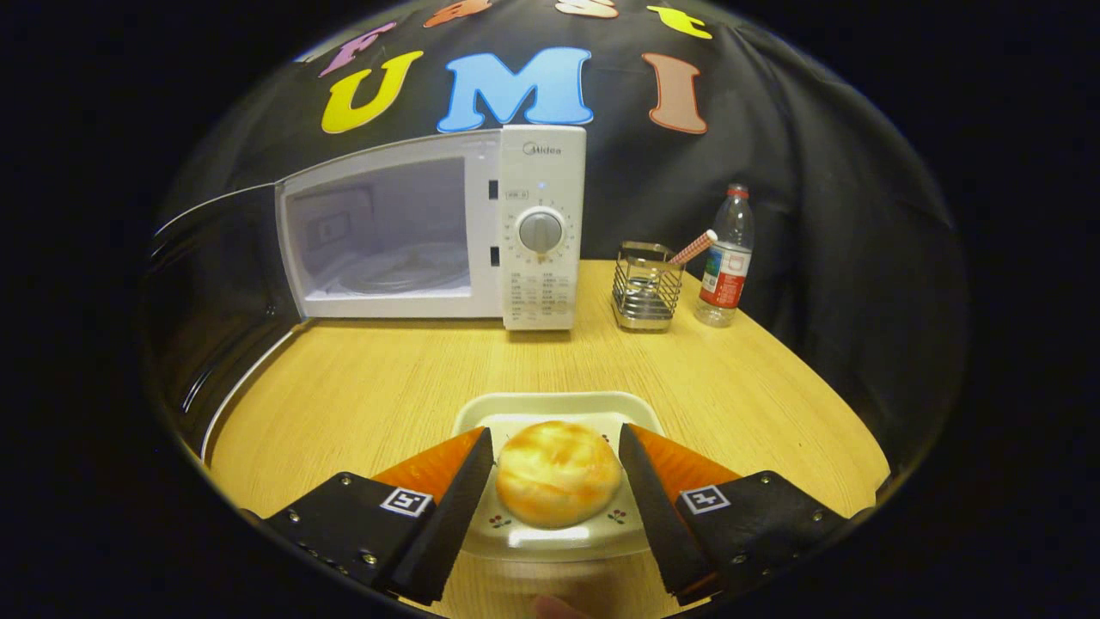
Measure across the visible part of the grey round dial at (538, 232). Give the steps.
Real span ≈ 4.0 cm
Edge pixels: (518, 232), (562, 232)
Apparent span = 562 - 518 = 44 px
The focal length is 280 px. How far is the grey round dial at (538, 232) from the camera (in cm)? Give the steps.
Depth = focal length × real span / apparent span = 280 × 4.0 / 44 = 25.5 cm
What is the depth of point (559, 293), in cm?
28.8
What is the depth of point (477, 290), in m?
0.286
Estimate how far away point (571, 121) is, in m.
0.440
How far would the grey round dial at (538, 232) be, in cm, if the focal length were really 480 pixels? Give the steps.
Depth = focal length × real span / apparent span = 480 × 4.0 / 44 = 43.6 cm
